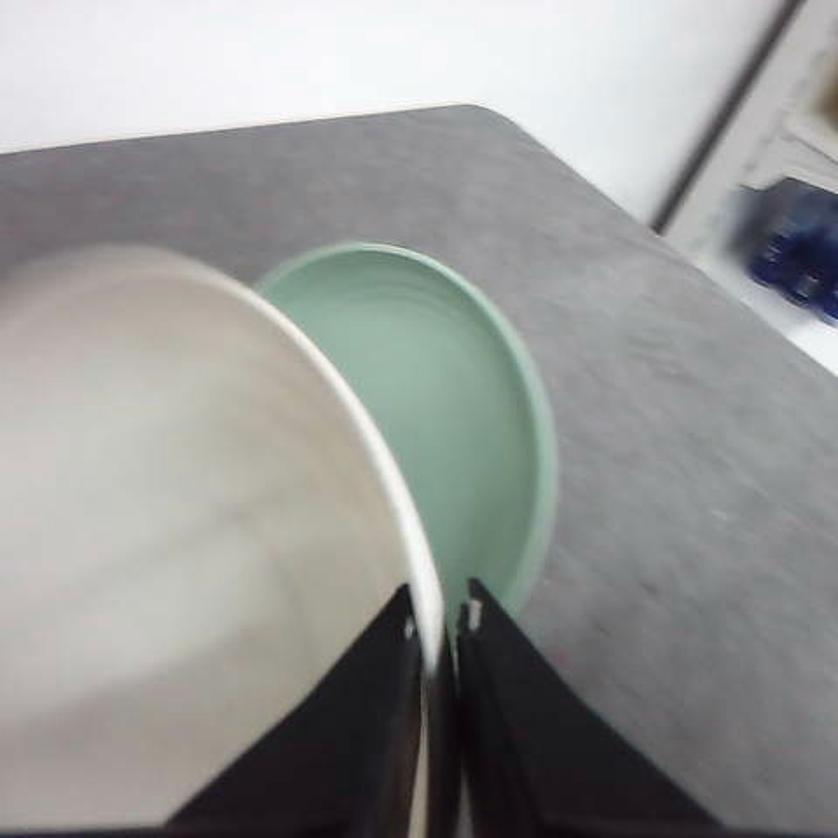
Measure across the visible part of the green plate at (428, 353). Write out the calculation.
True span ≈ 16.6 cm
Edge pixels: (349, 244), (537, 571)
Span in the image = √((537 − 349)² + (571 − 244)²) = 377 px
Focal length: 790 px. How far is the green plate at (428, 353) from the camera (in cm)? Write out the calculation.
Depth = focal length × true span / span in the image = 790 × 16.6 / 377 = 34.8 cm
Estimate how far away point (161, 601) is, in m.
0.180
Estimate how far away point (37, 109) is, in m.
0.579
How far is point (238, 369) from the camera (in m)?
0.176
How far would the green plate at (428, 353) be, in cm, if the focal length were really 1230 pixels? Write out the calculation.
Depth = focal length × true span / span in the image = 1230 × 16.6 / 377 = 54.2 cm
